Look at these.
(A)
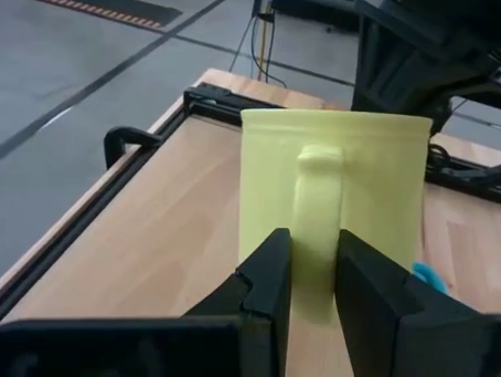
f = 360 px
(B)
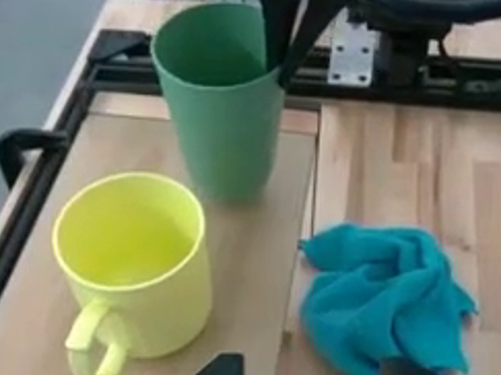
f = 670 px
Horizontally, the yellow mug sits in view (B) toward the left.
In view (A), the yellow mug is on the right.
